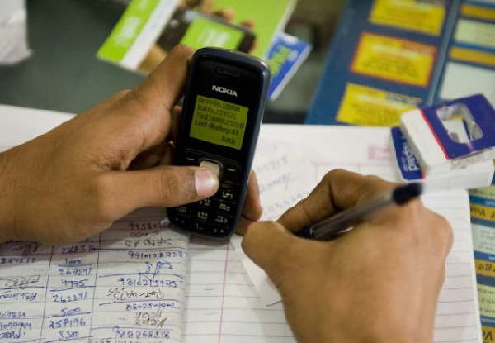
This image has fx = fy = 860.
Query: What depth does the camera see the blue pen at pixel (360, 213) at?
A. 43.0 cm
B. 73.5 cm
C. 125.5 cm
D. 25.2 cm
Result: A
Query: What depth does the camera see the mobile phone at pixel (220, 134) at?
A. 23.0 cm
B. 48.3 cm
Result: B
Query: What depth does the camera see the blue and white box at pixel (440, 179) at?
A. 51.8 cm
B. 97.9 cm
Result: A
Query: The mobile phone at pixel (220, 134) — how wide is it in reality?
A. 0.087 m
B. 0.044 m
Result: B
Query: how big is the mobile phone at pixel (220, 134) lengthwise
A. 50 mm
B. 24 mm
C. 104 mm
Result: C
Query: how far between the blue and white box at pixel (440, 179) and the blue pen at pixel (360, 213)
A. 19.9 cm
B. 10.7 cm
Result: B
